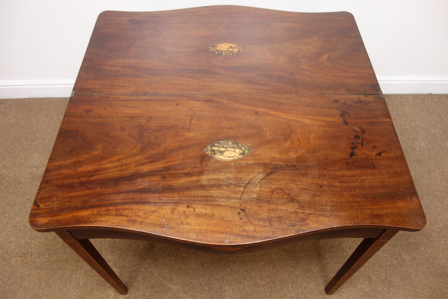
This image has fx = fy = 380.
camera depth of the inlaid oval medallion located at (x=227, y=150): 1027 mm.
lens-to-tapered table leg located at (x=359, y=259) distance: 1079 mm.
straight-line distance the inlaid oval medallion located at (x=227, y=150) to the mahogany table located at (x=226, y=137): 47 mm.
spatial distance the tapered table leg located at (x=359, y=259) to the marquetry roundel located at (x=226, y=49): 778 mm.
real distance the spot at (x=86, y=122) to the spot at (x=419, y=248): 1259 mm.
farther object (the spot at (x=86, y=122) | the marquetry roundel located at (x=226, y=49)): The marquetry roundel located at (x=226, y=49).
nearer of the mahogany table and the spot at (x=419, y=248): The mahogany table.
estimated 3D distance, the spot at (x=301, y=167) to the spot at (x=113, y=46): 761 mm.
